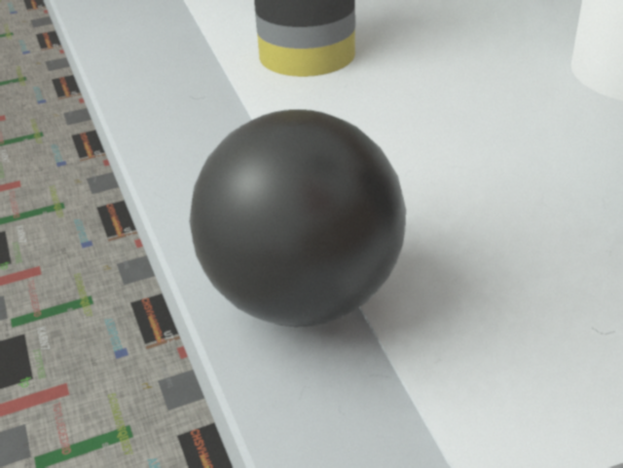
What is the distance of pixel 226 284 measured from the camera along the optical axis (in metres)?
0.232

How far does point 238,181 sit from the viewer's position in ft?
0.728

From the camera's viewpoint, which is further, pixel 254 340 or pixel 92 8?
pixel 92 8

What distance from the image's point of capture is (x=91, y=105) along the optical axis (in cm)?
40.7

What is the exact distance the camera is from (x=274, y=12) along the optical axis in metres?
0.381

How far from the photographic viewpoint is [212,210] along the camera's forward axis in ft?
0.742

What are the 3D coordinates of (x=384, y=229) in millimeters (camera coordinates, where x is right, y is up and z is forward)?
(21, 1, 228)

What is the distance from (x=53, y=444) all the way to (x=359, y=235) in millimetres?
876

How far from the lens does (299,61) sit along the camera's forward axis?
0.392m

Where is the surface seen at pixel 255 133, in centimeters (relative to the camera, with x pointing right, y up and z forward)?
(-1.6, 2.9, 22.9)

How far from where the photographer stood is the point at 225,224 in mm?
223

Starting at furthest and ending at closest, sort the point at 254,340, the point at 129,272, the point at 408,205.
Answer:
the point at 129,272, the point at 408,205, the point at 254,340

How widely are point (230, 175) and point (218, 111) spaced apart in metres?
0.158

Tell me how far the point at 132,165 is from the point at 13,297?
949 millimetres

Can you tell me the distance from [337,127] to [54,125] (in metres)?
1.487

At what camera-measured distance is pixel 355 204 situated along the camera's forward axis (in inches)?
8.69

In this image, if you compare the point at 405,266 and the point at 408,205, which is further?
the point at 408,205
